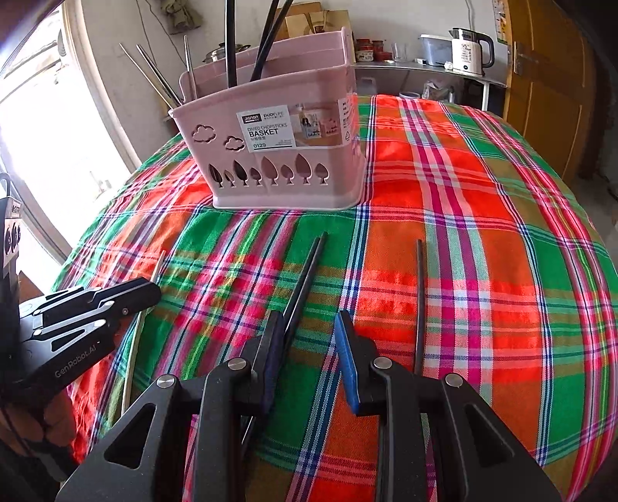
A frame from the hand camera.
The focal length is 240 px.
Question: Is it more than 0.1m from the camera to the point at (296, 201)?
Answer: yes

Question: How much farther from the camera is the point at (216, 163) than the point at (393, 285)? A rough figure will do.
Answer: about 0.05m

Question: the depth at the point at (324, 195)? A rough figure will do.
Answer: about 0.18m

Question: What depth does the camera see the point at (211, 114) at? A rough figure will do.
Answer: about 0.14m

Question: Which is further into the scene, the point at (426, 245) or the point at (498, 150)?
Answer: the point at (498, 150)

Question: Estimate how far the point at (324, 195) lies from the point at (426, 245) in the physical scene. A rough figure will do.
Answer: about 0.09m

